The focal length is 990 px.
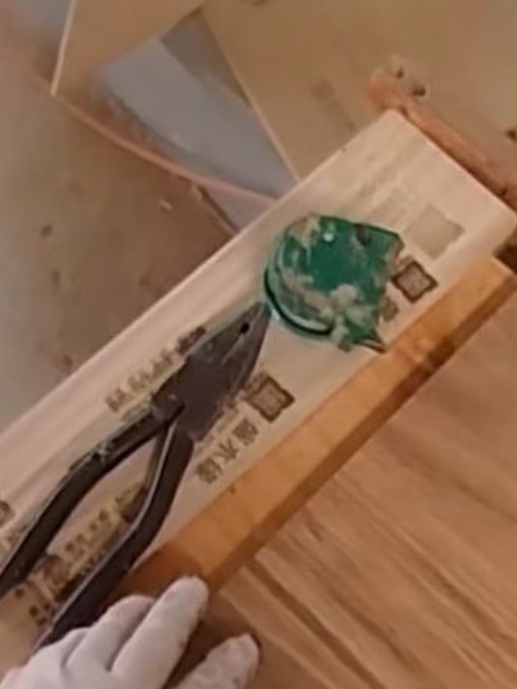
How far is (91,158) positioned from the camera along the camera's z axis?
4.506 feet

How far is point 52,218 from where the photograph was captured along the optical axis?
4.437ft

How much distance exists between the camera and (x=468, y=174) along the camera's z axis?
20.67 inches

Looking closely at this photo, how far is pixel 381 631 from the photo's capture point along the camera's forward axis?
0.44 meters

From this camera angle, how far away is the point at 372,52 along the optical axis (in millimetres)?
1150

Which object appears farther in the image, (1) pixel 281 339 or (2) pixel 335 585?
(1) pixel 281 339

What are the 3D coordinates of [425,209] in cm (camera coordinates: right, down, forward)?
(8.3, -6.6, 51.5)

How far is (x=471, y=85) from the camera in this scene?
3.733 feet

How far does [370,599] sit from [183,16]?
913 mm

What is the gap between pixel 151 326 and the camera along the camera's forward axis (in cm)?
48.4

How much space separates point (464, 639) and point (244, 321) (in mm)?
178

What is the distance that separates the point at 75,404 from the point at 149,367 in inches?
1.56

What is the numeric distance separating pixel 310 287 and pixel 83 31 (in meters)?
0.81

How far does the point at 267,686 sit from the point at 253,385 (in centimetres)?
14.1

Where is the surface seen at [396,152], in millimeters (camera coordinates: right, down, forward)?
(69, -96, 528)

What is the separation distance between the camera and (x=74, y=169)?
136.5 cm

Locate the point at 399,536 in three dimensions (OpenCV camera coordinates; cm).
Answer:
(6.4, 8.8, 45.1)

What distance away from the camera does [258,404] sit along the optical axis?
0.47 m

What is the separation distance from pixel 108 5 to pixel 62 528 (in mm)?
864
